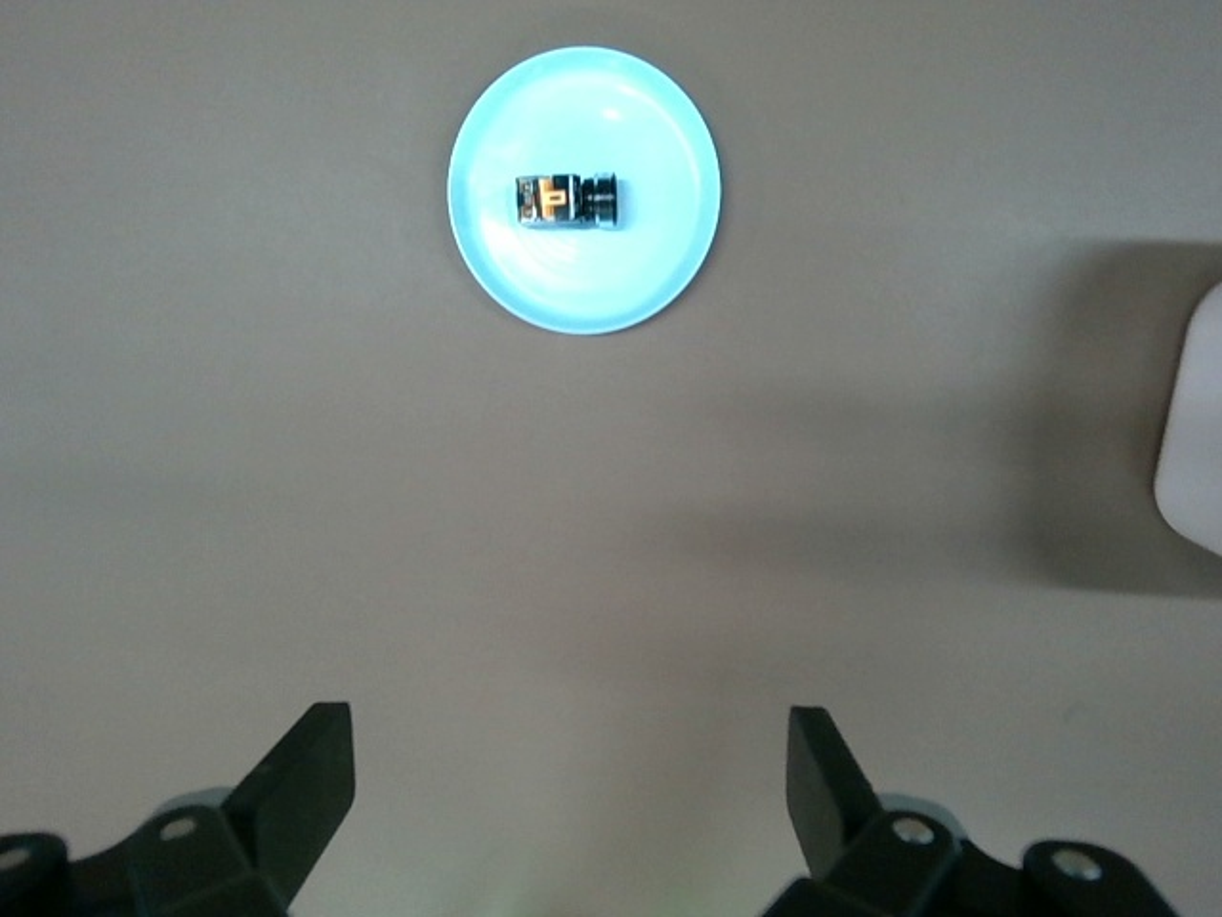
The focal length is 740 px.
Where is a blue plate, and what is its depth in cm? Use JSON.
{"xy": [583, 113], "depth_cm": 50.2}
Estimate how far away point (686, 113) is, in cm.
49.2
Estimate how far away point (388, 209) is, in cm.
52.4
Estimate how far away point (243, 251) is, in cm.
53.3
